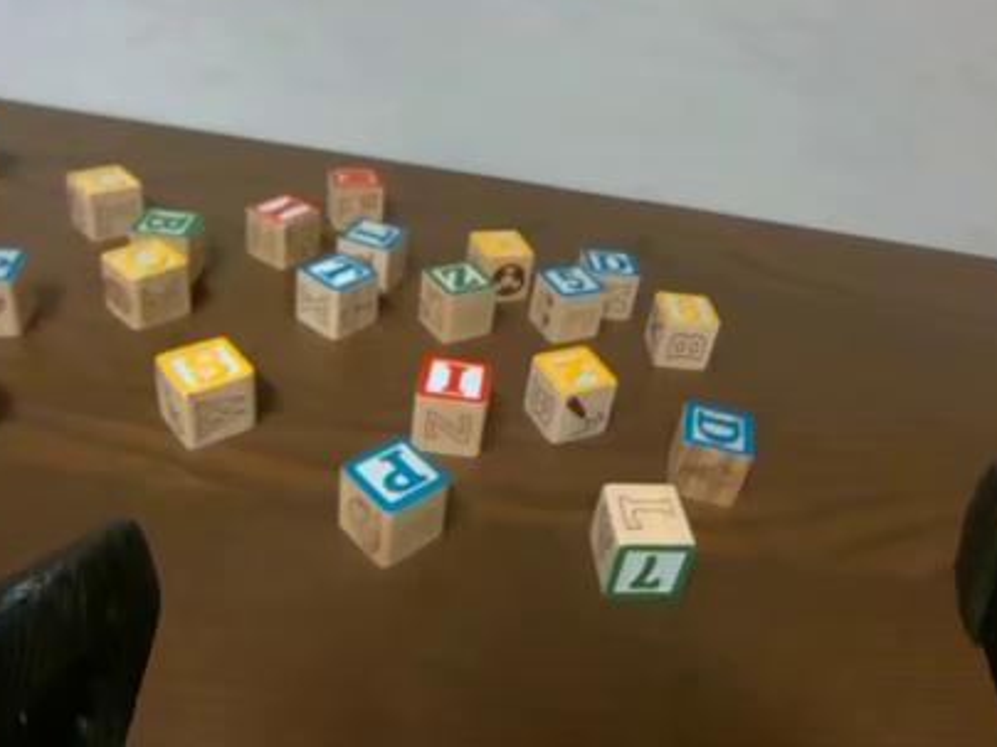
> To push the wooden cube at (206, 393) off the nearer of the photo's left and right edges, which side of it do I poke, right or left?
Right
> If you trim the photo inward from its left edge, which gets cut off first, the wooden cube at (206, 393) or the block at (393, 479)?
The wooden cube
